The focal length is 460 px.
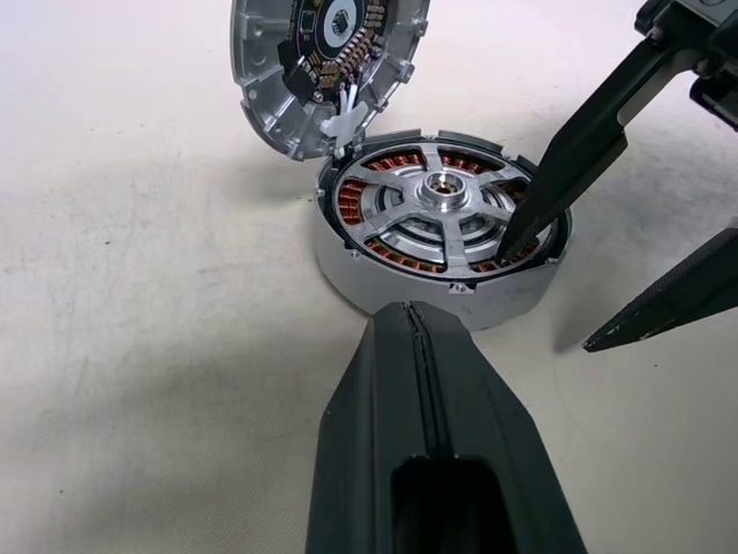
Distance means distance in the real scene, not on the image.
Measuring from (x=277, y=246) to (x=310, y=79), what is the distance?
6.5 centimetres

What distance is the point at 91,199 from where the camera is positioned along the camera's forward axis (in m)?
0.198

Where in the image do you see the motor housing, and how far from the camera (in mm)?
(438,237), 164 mm

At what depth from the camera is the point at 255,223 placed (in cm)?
19.4

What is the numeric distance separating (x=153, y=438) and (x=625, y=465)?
0.136m

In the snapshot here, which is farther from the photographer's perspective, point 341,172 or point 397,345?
point 341,172

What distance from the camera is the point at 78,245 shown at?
0.178 m

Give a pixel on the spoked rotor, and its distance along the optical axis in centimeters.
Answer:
(429,208), 17.0 centimeters

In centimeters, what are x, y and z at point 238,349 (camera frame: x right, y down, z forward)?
(-4.3, 2.3, 15.0)

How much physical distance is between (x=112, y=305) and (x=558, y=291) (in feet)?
0.543

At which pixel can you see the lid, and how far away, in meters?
(323, 65), 0.162 meters

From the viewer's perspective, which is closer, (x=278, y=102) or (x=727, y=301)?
(x=727, y=301)

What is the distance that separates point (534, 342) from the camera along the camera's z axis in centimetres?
15.9

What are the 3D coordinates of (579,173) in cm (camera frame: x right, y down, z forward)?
(7.2, -3.6, 15.4)

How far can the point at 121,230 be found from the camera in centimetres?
18.6

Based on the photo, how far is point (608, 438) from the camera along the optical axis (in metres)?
0.135

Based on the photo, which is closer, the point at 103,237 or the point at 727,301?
the point at 727,301

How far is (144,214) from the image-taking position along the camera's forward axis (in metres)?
0.194

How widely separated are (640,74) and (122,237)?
195 mm

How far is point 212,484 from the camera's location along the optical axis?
12.1cm
